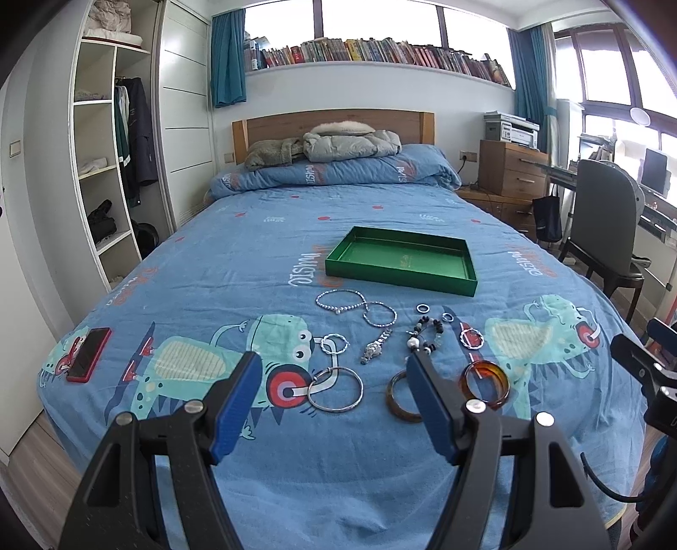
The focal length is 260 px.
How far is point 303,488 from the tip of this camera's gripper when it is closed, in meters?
0.199

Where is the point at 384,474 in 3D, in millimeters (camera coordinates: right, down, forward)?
(53, 201, 218)

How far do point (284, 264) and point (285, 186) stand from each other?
1066 mm

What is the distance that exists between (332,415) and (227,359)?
180 mm

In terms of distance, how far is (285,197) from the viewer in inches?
47.84

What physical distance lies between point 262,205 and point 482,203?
151.0 cm

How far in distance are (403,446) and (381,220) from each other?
0.721 metres

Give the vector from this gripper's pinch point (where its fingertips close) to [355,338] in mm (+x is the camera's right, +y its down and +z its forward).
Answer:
(30, 45, 254)

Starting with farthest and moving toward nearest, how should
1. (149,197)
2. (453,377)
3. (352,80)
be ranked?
(352,80)
(149,197)
(453,377)

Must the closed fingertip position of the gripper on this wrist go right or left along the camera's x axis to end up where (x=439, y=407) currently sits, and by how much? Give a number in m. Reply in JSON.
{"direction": "right", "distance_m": 0.035}

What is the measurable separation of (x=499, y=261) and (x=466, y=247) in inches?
4.05

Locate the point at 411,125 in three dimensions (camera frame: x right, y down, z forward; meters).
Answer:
(0.580, -1.222, 1.653)

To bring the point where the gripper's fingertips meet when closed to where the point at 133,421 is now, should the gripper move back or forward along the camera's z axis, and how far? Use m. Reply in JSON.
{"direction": "back", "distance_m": 0.072}

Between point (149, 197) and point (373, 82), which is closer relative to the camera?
point (149, 197)

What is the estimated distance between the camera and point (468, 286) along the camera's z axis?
435 mm

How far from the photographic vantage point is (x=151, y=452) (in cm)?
5.8

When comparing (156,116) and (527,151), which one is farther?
(527,151)

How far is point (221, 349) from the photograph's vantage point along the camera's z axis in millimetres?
371

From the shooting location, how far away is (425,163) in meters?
1.414

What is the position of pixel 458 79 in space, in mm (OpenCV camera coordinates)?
(1016, -1687, 1449)

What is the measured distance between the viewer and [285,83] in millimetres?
1540

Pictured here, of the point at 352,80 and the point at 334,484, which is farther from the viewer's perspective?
the point at 352,80

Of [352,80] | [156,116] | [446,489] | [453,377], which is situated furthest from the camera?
[352,80]

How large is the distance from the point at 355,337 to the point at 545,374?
308 millimetres

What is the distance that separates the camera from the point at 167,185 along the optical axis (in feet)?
4.174

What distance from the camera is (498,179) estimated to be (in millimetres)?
1595

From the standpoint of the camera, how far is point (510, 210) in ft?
5.311
